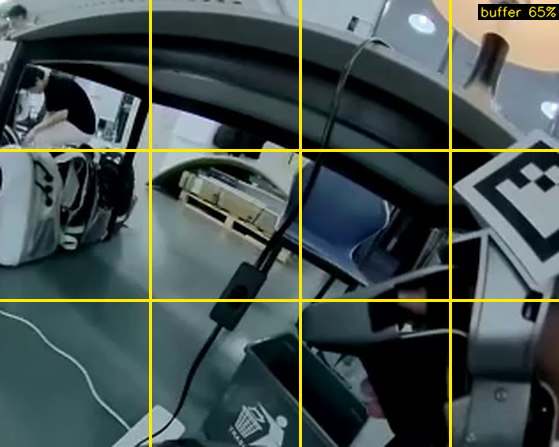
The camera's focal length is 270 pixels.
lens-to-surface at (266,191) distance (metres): 2.43
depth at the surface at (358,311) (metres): 0.15
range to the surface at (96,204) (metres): 0.93
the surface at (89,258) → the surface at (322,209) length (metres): 1.03
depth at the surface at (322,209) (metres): 1.27
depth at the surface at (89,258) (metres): 0.90
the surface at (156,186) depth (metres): 2.58
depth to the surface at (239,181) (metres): 2.53
